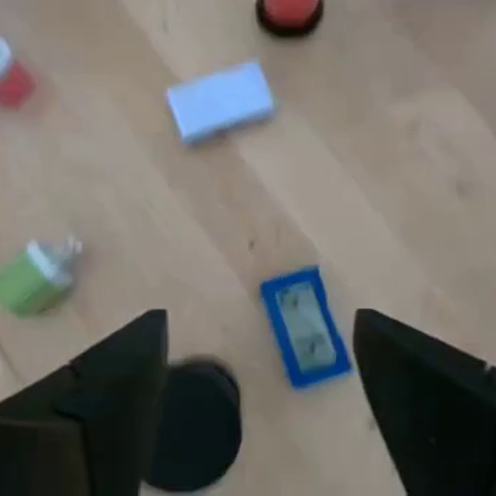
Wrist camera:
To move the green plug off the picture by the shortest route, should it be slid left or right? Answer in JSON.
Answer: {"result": "left"}
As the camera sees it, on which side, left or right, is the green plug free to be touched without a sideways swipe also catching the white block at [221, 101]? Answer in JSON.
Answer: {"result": "left"}
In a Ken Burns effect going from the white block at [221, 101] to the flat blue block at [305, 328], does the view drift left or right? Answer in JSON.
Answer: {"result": "right"}
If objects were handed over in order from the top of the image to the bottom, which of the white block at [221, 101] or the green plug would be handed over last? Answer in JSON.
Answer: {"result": "the green plug"}
